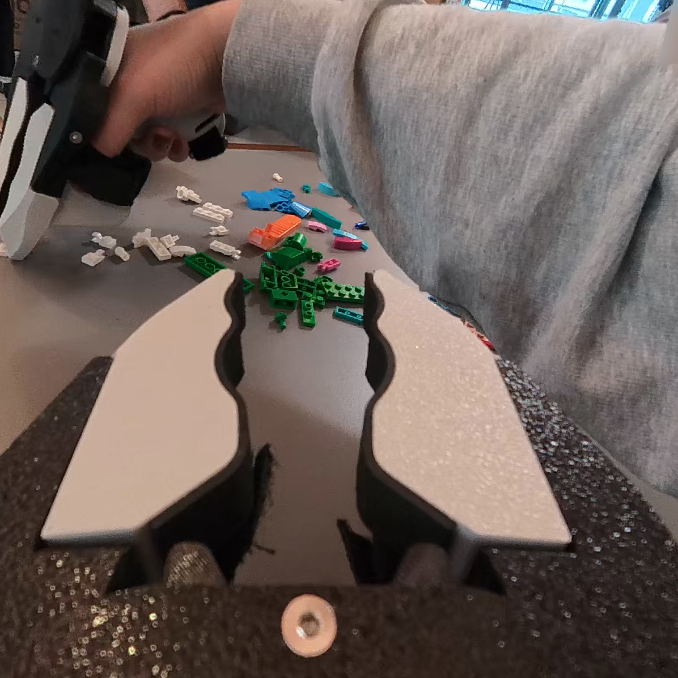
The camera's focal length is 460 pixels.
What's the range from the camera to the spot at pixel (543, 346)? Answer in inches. 7.1 in
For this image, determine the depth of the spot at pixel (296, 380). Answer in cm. 24.4 cm
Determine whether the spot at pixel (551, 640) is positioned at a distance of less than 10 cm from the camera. yes
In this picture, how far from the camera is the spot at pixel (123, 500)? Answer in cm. 6.5 cm
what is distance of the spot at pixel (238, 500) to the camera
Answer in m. 0.074 m
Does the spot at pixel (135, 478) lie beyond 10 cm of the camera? no
